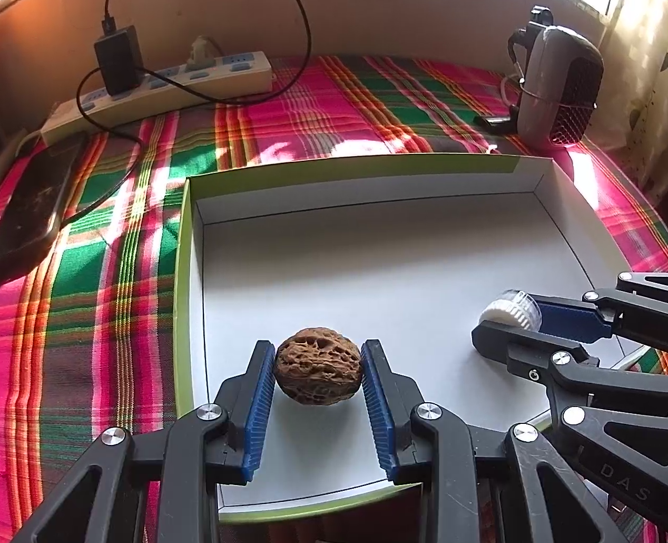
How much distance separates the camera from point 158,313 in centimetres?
13.9

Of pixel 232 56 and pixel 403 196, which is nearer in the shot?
pixel 403 196

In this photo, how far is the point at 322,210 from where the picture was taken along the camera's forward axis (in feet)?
0.59

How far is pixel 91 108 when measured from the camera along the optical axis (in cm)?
22.5

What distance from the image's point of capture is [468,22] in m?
0.35

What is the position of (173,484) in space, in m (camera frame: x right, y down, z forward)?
(-0.032, 0.044, 0.050)

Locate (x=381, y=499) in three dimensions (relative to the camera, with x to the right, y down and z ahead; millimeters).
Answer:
(14, 65, 75)

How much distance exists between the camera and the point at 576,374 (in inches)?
3.25

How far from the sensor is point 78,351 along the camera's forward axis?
12.1 cm

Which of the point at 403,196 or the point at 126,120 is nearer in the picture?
the point at 403,196

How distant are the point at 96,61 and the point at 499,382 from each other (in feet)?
1.68

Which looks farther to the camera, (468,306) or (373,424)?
(468,306)

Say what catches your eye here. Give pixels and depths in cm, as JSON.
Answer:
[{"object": "white tray", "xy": [370, 246], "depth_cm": 17.0}, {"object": "walnut", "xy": [318, 365], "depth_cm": 10.3}, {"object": "plaid cloth", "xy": [69, 310], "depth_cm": 13.3}]

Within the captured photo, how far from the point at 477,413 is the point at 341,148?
0.19 meters

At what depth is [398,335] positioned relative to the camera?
5.63 inches

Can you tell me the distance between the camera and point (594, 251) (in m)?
0.17

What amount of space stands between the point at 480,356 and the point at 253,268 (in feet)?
0.39

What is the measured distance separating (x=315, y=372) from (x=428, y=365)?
58mm
